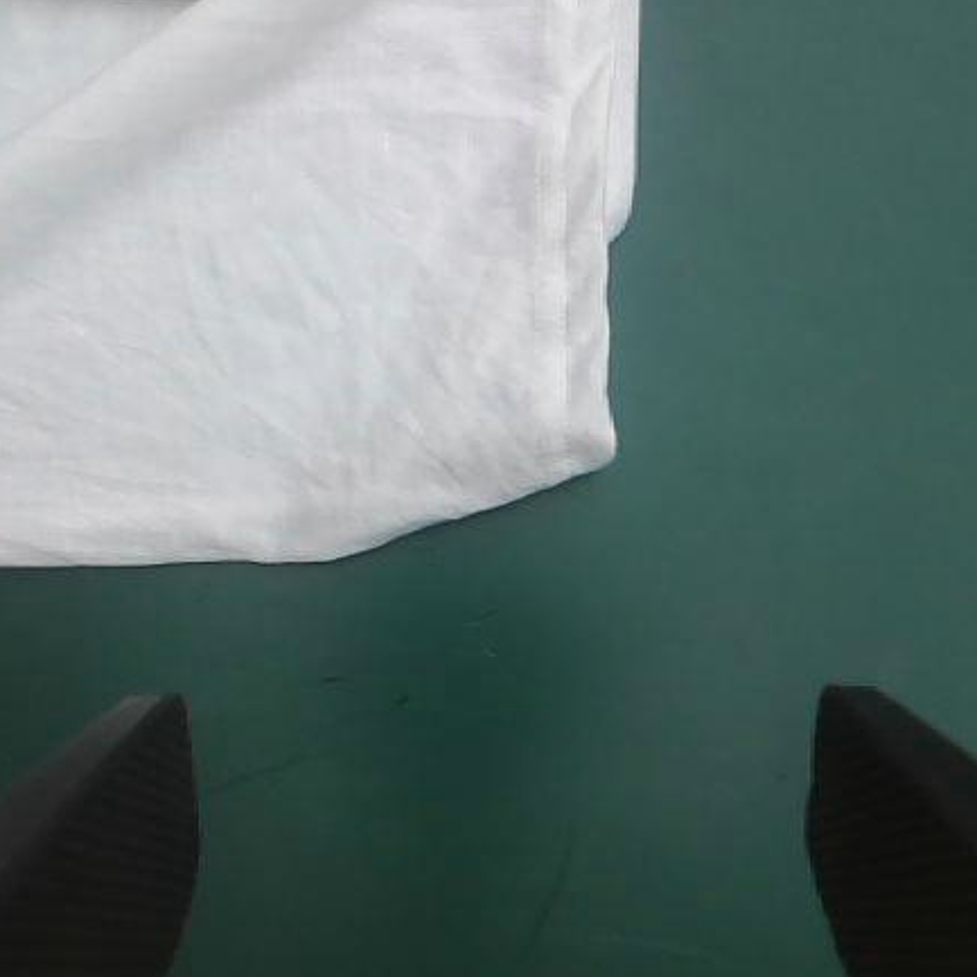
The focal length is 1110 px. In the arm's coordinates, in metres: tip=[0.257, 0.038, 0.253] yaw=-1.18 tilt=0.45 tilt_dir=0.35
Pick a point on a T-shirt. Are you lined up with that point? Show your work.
T-shirt: at (213, 285)
Where the gripper would land: (464, 657)
Error right in the picture ≈ -0.069 m
Error up in the picture ≈ 0.098 m
Picture right, in the arm's axes = (cos(yaw), sin(yaw)) = (cos(-1.18), sin(-1.18)) = (0.381, -0.925)
Picture up, in the arm's axes = (-sin(yaw), cos(yaw)) = (0.925, 0.381)
Move = error right · picture right + error up · picture up = -0.069 · (0.381, -0.925) + 0.098 · (0.925, 0.381) = (0.064, 0.101) m
New position = tip + move = (0.257, 0.038) + (0.064, 0.101) = (0.321, 0.139) m
Distance to move = √(0.064² + 0.101²) = 0.120 m
Lined up (within 0.02 m)? 0.120 ≥ 0.02, so no
